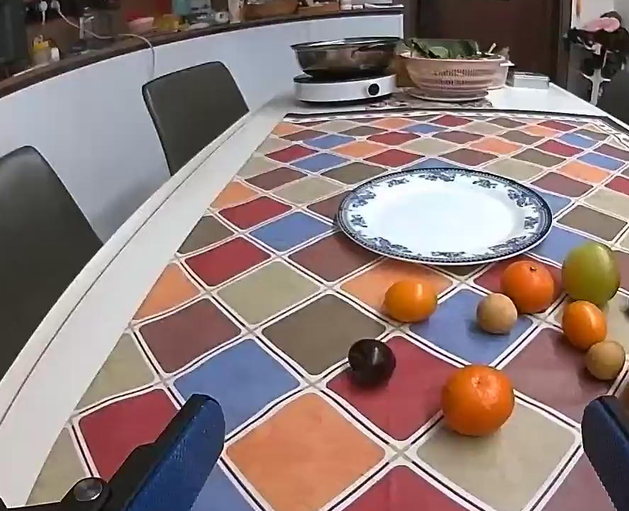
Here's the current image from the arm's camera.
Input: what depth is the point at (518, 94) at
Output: Around 1017 millimetres.
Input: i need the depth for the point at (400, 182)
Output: Around 507 millimetres.
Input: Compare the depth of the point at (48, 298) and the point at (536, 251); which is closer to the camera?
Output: The point at (536, 251).
